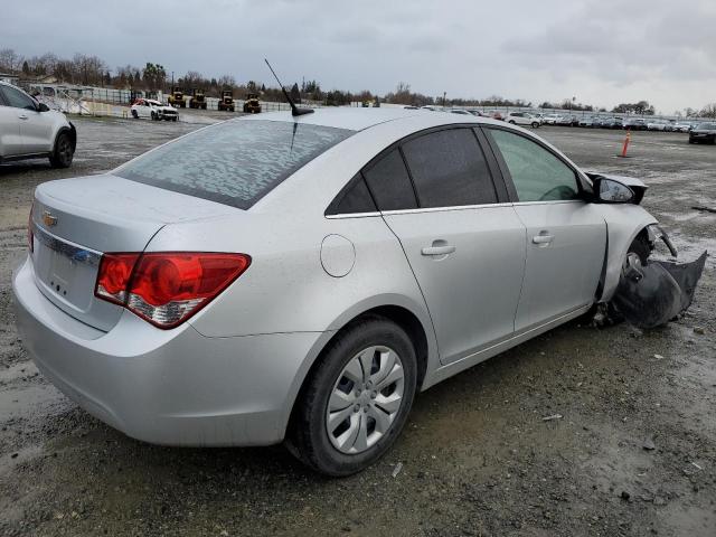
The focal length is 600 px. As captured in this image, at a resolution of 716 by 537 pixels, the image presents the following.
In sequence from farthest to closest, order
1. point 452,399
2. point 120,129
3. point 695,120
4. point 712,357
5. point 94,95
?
point 695,120 → point 94,95 → point 120,129 → point 712,357 → point 452,399

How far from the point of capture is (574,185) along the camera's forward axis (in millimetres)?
4090

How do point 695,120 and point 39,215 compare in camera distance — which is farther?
point 695,120

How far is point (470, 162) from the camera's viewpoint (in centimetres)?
333

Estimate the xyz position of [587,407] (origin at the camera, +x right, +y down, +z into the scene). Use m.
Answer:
(1.35, 0.82, 3.52)

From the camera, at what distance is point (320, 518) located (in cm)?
246

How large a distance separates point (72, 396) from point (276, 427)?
0.82m

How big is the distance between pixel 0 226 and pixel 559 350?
250 inches

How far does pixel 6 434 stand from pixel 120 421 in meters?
1.10

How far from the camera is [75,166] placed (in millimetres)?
12430

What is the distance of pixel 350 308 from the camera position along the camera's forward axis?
7.98 feet

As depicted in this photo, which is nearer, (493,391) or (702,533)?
(702,533)

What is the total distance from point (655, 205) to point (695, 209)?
2.18 ft

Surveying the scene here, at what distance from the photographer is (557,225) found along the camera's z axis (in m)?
3.71

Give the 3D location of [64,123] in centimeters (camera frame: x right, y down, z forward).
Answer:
(-577, -285, 1182)

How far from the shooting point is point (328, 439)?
2.53 meters

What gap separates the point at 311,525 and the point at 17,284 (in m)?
1.75

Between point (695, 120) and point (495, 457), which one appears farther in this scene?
point (695, 120)

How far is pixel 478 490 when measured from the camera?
106 inches

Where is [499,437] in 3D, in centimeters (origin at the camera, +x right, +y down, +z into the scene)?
(74, 88, 313)

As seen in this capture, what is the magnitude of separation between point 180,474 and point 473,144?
2.29 metres

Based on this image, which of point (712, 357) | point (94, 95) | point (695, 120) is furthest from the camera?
point (695, 120)

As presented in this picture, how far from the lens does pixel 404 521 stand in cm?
247
